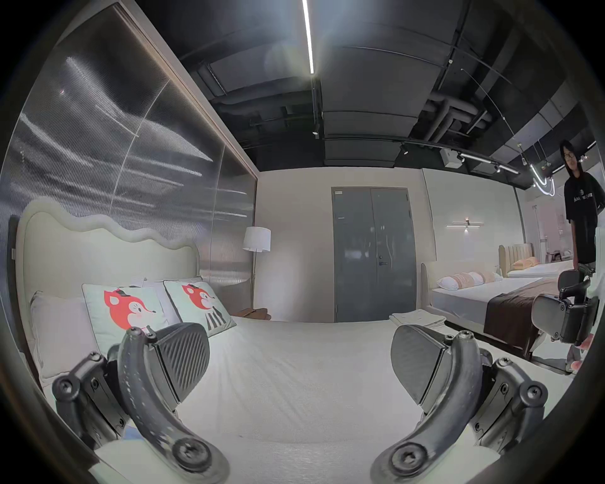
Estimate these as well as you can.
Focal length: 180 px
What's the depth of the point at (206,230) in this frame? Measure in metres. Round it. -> 1.73
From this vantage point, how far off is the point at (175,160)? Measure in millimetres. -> 1212
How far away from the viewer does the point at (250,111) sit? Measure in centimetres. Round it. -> 253
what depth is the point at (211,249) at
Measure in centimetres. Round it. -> 182
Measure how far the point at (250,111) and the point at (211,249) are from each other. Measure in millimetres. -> 2494
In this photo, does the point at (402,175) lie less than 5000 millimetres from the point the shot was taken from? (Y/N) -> Y
